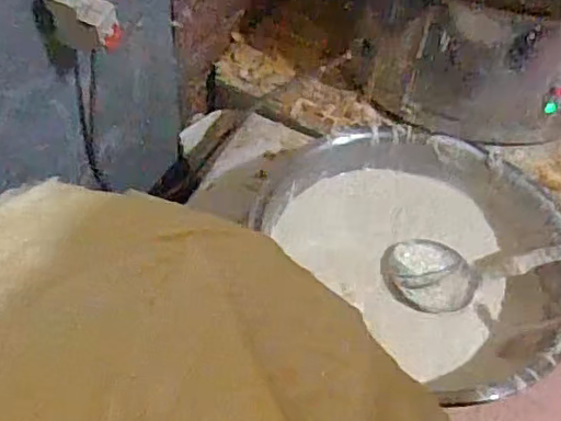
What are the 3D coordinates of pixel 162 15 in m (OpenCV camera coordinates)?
(-0.176, -0.289, 0.945)

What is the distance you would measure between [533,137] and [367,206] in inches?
12.47

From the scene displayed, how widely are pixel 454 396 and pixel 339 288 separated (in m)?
0.199

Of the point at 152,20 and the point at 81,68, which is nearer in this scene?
the point at 81,68

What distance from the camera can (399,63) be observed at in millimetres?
976

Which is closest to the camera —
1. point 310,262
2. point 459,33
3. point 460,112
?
point 310,262

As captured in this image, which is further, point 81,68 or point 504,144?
point 504,144

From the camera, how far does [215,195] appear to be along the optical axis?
95.0 centimetres

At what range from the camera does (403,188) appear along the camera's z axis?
35.39 inches

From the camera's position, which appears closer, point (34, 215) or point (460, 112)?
point (34, 215)

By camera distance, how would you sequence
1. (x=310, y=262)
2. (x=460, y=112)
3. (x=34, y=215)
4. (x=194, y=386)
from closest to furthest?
(x=194, y=386) → (x=34, y=215) → (x=310, y=262) → (x=460, y=112)

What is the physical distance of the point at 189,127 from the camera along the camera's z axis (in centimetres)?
116.2

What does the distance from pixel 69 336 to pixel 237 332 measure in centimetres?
14.1

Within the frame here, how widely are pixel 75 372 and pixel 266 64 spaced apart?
2.313 feet

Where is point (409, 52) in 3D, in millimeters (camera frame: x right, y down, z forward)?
(186, -231, 954)

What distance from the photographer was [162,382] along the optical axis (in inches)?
20.41

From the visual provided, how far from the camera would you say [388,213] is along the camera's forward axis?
880 mm

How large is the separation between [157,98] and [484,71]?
1.591 feet

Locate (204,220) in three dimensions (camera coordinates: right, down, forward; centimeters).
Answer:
(-7.3, 1.0, 60.6)

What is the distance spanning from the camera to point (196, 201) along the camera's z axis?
3.097ft

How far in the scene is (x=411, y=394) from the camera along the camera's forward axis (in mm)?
547

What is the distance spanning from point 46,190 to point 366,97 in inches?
23.45

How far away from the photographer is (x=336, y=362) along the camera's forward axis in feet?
1.816
